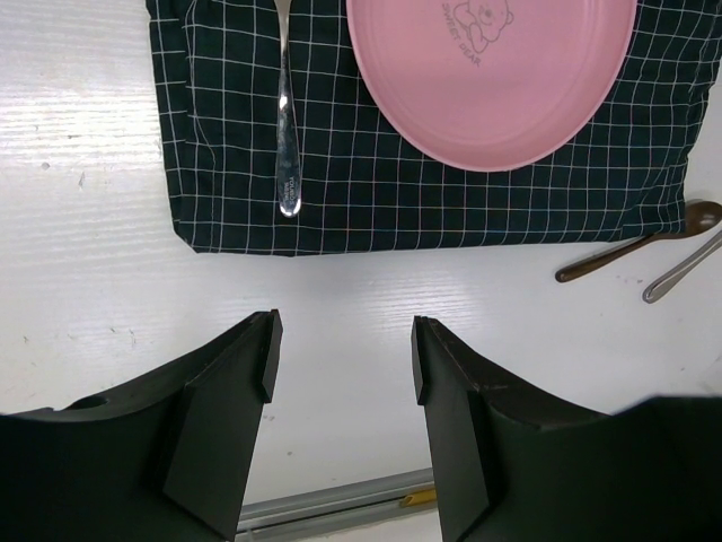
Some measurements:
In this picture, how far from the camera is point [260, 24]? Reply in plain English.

Looking through the camera, point [260, 24] is about 26 cm away.

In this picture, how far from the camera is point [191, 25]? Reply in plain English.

Looking through the camera, point [191, 25] is about 25 cm away.

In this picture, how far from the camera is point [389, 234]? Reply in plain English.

Looking through the camera, point [389, 234] is about 31 cm away.

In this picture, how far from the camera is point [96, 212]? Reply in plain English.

Looking through the camera, point [96, 212] is about 27 cm away.

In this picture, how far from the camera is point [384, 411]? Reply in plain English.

Looking through the camera, point [384, 411] is about 38 cm away.

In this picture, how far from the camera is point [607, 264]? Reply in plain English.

Looking through the camera, point [607, 264] is about 39 cm away.

